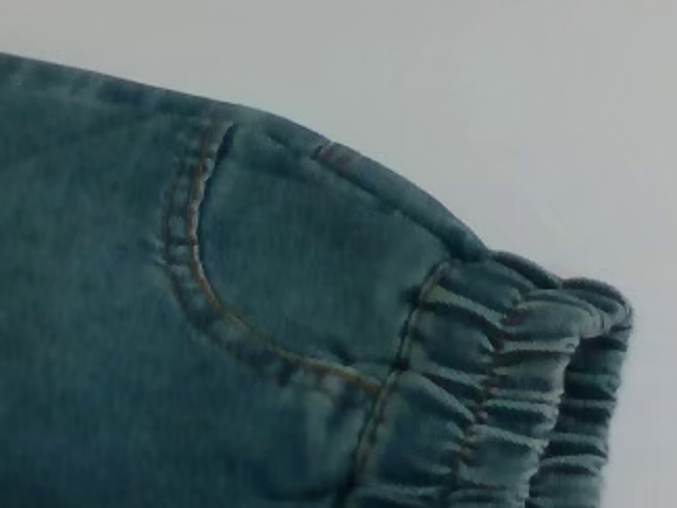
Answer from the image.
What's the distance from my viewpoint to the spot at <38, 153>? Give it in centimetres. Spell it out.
Thirty-eight centimetres

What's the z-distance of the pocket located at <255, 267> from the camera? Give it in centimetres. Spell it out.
Thirty-five centimetres

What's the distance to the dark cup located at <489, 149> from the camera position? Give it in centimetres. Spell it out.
No dark cup in view

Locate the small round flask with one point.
Not in view

